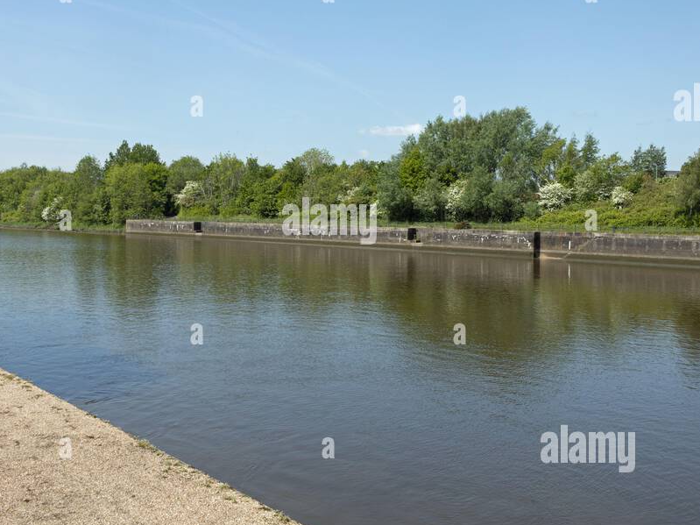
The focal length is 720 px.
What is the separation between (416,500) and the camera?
454 inches

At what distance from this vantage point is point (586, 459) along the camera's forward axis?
13835 millimetres

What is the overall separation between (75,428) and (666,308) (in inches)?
1248

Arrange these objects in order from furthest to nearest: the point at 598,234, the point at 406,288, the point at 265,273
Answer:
the point at 598,234 → the point at 265,273 → the point at 406,288

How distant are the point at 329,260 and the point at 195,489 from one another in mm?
55378

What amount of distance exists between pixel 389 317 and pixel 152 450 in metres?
22.0

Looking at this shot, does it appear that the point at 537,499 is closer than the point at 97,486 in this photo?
No

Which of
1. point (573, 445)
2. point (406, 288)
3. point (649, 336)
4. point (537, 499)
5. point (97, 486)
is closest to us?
point (97, 486)

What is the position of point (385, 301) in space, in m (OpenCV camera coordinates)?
(1.80, 1.95, 36.16)

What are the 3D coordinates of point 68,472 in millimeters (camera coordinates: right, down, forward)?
(-3151, 2355, 7928)

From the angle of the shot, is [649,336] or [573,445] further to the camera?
[649,336]

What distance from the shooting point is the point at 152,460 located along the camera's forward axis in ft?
28.2

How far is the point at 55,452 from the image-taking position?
8.52 metres

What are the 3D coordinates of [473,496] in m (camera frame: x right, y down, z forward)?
(2.02, 3.84, 11.80)

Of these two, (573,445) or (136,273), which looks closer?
(573,445)

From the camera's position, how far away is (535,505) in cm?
1159

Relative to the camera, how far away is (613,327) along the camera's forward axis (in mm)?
29025

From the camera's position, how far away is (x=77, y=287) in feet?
131

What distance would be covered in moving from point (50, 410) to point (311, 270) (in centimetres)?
4302

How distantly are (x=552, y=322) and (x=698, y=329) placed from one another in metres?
5.50

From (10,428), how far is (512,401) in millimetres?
11935

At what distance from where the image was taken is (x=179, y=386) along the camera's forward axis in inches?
725

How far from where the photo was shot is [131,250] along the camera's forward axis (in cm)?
7529
